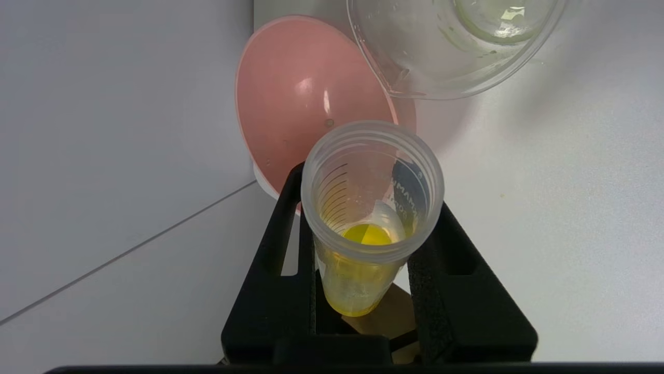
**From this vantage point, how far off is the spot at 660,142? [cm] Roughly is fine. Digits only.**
18

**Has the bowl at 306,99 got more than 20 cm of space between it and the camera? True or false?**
True

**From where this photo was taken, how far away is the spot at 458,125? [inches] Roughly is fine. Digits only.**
10

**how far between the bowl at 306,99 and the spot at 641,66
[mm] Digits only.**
221

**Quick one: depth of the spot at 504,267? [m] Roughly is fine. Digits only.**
0.28

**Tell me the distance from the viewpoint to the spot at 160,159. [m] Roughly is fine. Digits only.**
0.32

